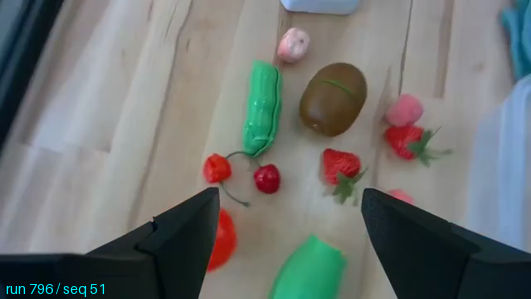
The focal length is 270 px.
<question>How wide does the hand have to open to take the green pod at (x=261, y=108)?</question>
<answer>0.03 m</answer>
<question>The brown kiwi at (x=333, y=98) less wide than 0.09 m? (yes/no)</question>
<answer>Yes</answer>
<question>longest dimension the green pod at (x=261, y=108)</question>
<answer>0.09 m</answer>
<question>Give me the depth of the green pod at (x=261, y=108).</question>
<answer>0.24 m</answer>
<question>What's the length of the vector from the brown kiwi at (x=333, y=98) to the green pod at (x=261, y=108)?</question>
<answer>0.06 m</answer>
